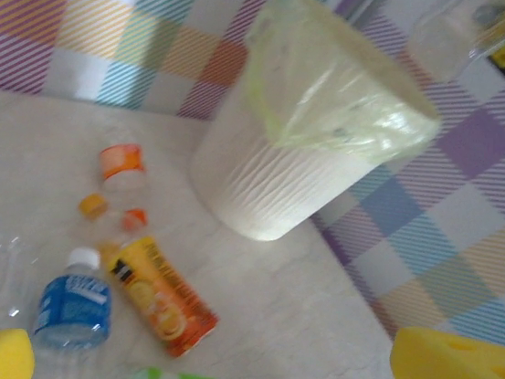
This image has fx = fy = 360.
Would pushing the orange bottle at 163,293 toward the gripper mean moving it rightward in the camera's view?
Yes.
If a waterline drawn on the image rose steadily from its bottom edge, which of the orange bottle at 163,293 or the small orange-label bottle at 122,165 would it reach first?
The orange bottle.
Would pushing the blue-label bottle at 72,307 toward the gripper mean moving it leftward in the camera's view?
No.
